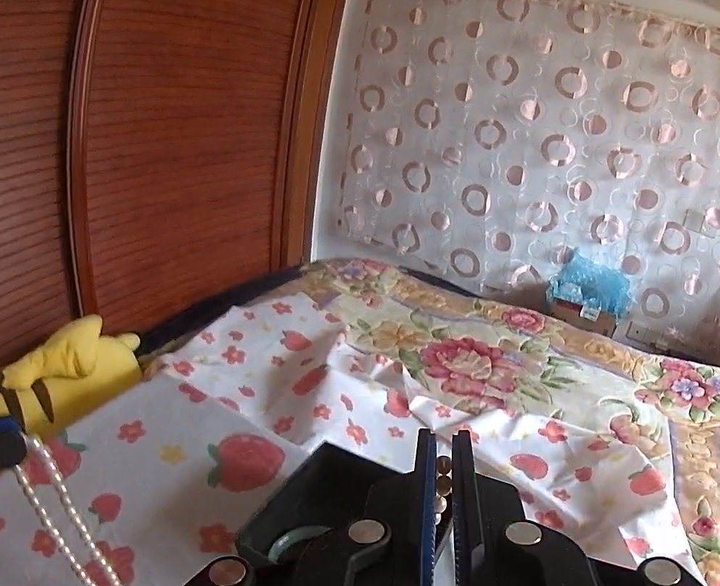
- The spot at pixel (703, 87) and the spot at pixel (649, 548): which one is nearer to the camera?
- Looking at the spot at pixel (703, 87) and the spot at pixel (649, 548), the camera sits closer to the spot at pixel (649, 548).
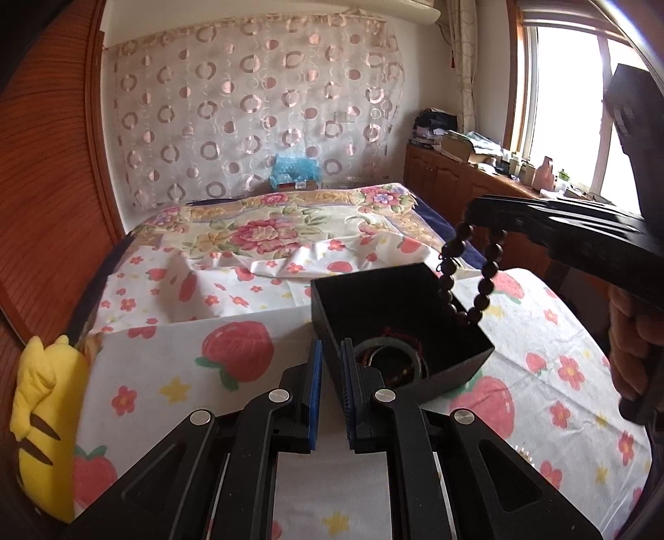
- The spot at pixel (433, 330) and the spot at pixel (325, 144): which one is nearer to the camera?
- Looking at the spot at pixel (433, 330) and the spot at pixel (325, 144), the camera sits closer to the spot at pixel (433, 330).
